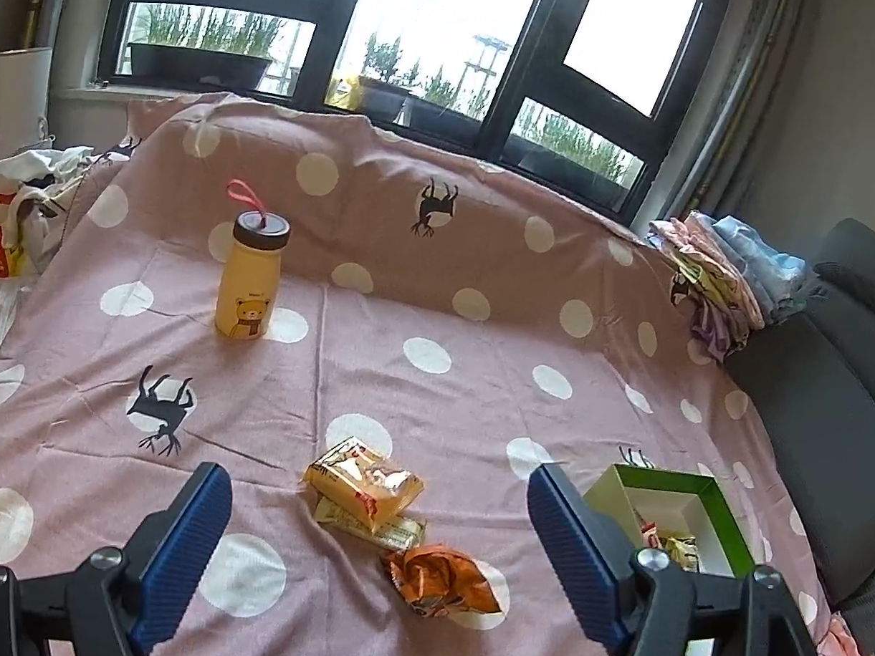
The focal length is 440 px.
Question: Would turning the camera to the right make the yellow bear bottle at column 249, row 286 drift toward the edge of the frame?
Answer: yes

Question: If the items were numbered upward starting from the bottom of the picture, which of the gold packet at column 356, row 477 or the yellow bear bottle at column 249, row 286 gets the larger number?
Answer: the yellow bear bottle

